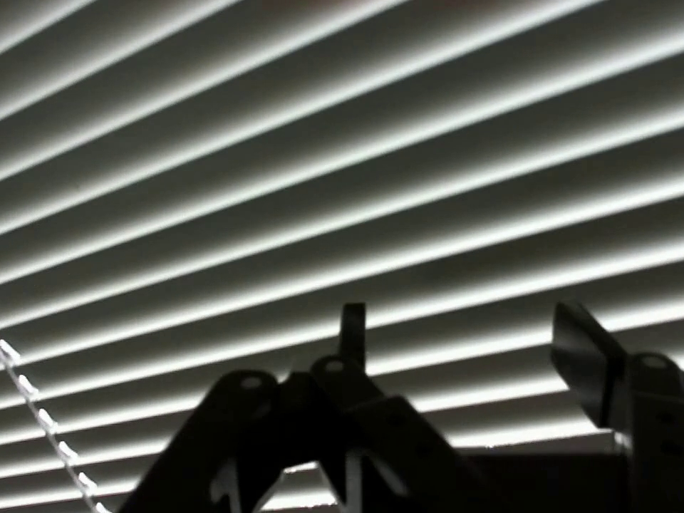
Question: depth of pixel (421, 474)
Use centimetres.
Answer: 8.0 centimetres

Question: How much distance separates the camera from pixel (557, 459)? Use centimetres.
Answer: 9.2 centimetres

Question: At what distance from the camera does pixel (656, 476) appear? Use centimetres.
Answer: 7.6 centimetres

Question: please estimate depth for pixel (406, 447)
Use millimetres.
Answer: 88 millimetres

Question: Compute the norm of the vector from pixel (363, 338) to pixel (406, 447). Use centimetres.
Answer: 5.7 centimetres

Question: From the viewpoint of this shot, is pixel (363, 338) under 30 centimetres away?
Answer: Yes

